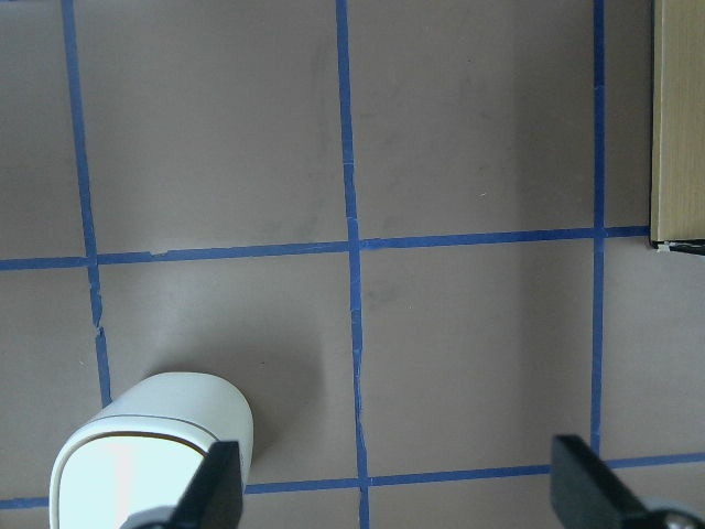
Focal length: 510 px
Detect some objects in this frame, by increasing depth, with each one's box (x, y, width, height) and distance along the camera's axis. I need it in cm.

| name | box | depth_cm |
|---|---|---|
| white plastic trash can | [50, 373, 203, 156] | 35.8 |
| light wooden board | [651, 0, 54, 241] | 46.9 |

